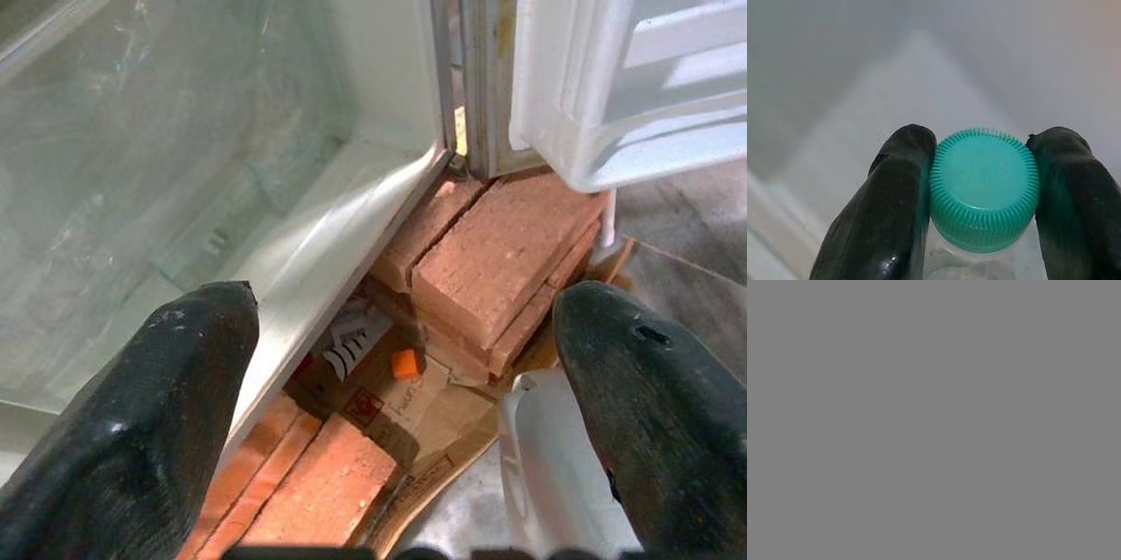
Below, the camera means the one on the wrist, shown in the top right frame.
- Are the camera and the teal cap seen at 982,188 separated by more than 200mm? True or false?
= false
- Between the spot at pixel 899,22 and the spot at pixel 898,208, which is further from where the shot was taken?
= spot at pixel 899,22
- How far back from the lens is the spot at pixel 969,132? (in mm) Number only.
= 97
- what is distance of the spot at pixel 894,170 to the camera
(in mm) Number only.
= 74
